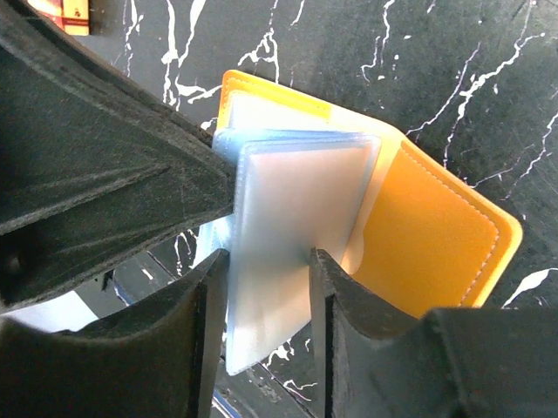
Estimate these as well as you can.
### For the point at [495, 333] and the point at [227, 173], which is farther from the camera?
point at [227, 173]

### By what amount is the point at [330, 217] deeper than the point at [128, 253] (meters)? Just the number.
0.043

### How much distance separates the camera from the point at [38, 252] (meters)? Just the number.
0.102

